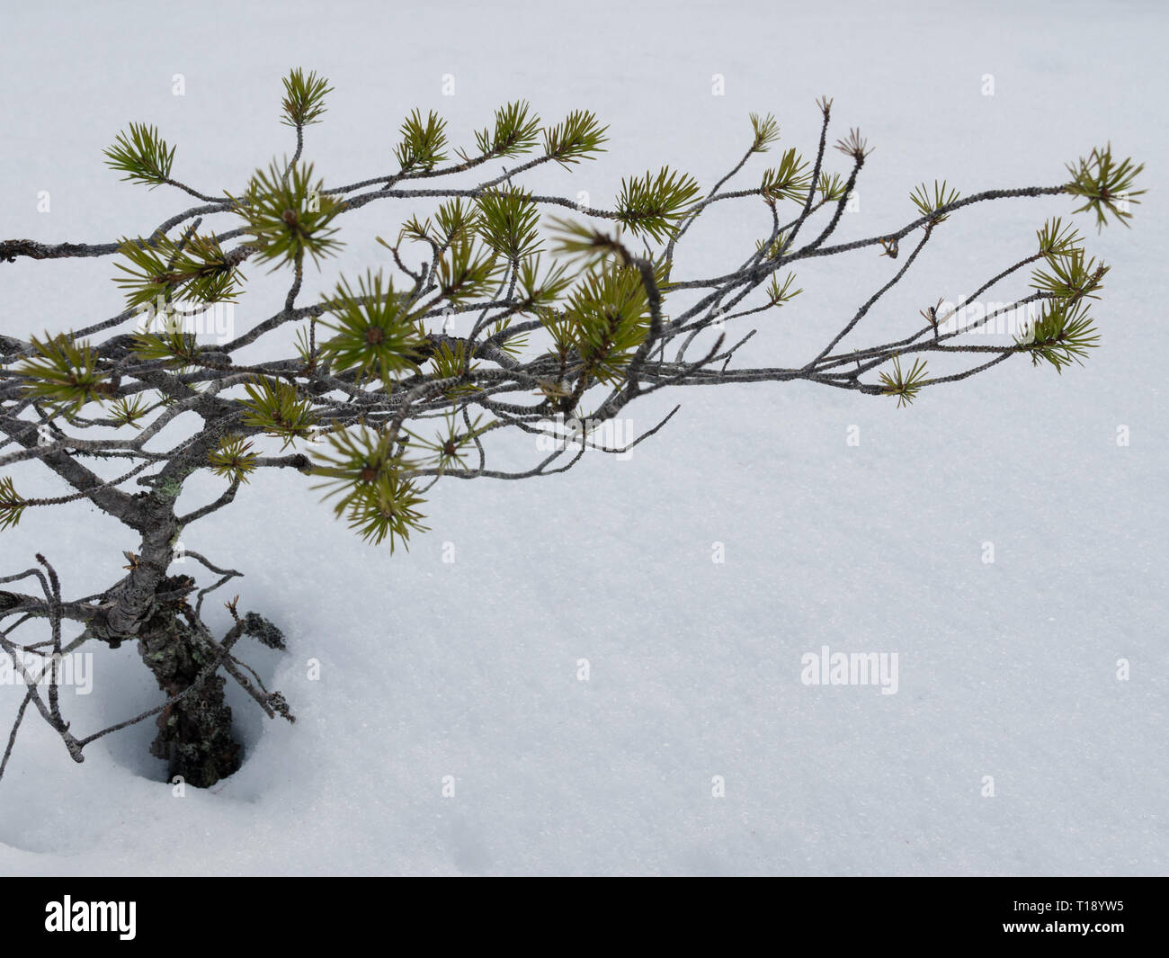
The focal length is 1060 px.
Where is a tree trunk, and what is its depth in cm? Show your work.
Location: (197, 711)
Opposite edges: (159, 583), (209, 786)
Size in the image = sqrt((209 - 159)**2 + (786 - 583)**2) = 209 px
Real size ~ 16.0 cm
Depth = focal length * real size / size in the image = 1060 * 16.0 / 209 = 81.1 cm
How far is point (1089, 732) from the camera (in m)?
0.832
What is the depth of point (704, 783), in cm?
79.4
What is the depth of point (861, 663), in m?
0.874
